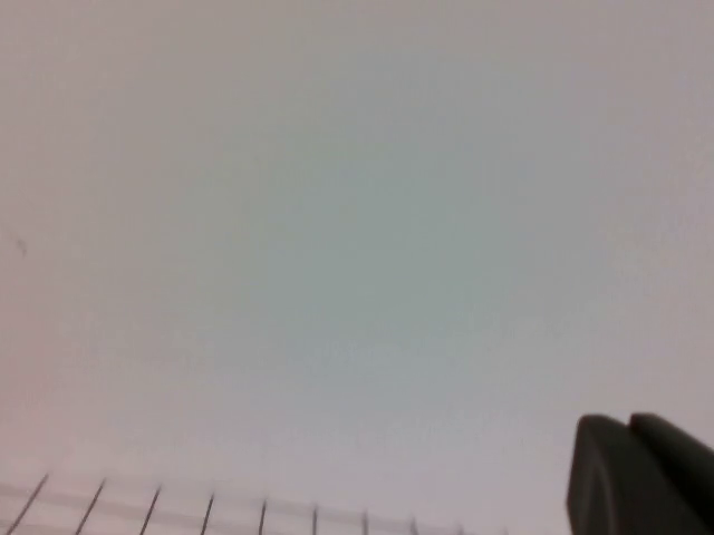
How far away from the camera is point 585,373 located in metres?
0.551

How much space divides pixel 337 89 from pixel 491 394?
0.274m

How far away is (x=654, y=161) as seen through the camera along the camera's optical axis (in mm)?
488

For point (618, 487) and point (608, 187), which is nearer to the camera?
point (618, 487)

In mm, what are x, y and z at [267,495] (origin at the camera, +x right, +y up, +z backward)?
(-67, -184, -561)

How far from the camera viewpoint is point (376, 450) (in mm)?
560

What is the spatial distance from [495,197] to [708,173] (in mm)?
158

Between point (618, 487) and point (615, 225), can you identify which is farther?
point (615, 225)

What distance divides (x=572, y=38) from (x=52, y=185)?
36.5 centimetres

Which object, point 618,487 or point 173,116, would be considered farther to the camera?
point 173,116

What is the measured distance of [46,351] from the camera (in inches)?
19.85

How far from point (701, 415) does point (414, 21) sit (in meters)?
0.405

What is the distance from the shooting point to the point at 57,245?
1.572 ft

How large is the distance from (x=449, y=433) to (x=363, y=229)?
0.636 ft

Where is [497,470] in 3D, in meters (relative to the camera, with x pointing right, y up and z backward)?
(0.128, -0.168, -0.578)

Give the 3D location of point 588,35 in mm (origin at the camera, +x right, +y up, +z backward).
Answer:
(161, 160, -452)

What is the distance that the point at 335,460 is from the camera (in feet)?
1.832

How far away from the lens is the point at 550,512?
0.596 m

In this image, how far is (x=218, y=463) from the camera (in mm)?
547

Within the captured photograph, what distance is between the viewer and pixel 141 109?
0.448m

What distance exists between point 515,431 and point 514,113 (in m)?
0.265
